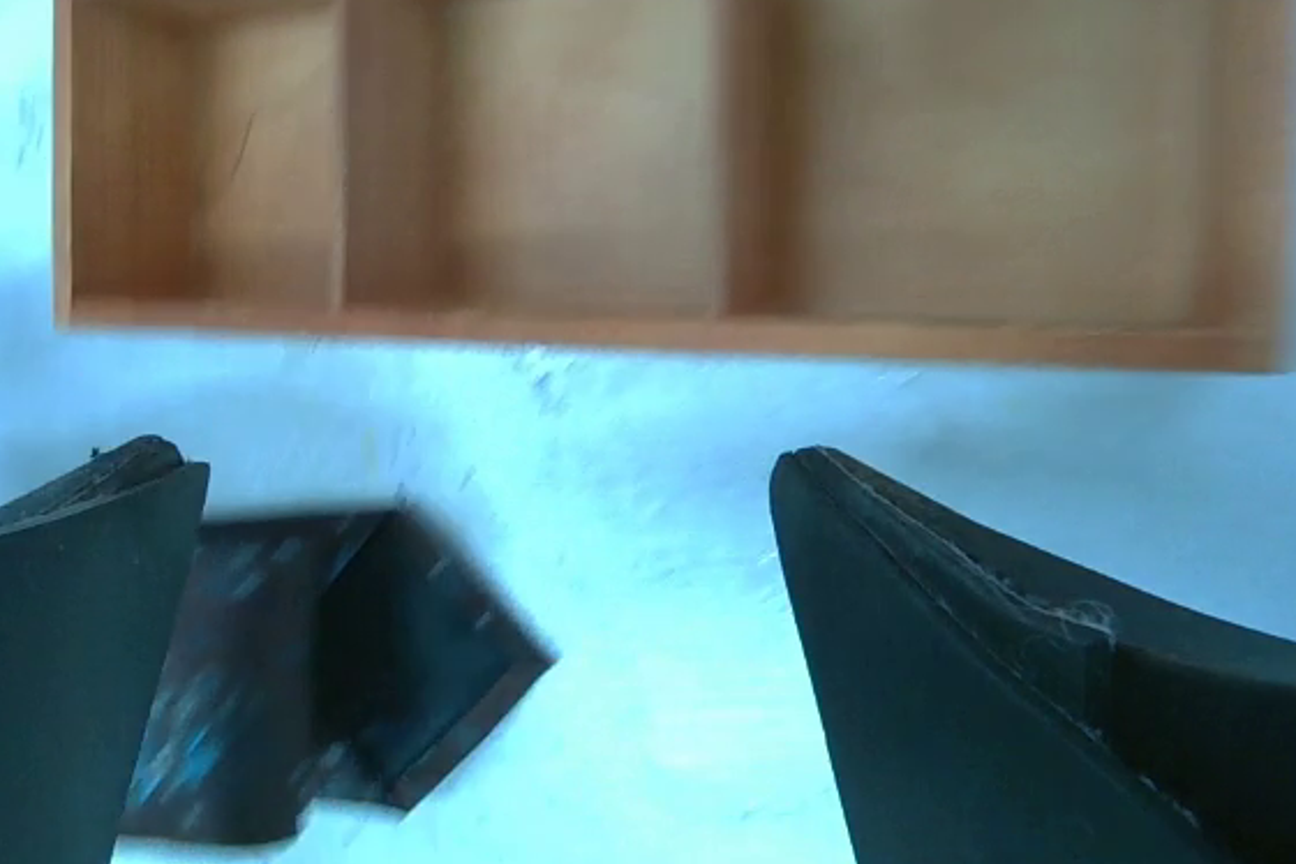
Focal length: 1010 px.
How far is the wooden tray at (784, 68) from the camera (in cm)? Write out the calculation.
Physical size ≈ 25.8 cm
Edges: (59, 68), (1293, 75)
Size in the image = sqrt((1293 - 59)^2 + (75 - 68)^2) = 1234 px
Depth = focal length * physical size / size in the image = 1010 * 25.8 / 1234 = 21.1 cm
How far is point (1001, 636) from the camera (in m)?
0.085
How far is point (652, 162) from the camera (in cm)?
24.0
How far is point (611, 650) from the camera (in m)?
0.247
